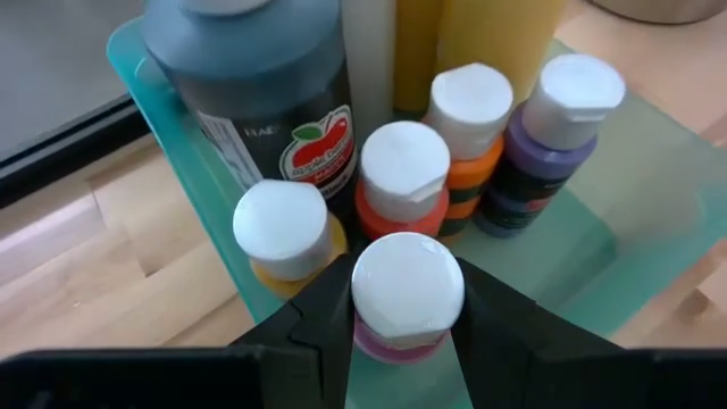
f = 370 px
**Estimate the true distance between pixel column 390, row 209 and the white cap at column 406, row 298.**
Approximately 3.5 centimeters

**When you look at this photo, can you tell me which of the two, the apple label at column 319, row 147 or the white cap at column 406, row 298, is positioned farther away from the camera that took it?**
The apple label

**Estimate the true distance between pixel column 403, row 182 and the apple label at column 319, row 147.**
Approximately 2.8 centimeters

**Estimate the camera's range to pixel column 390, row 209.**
Approximately 11.5 centimeters

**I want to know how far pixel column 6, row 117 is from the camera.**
Approximately 25.1 centimeters

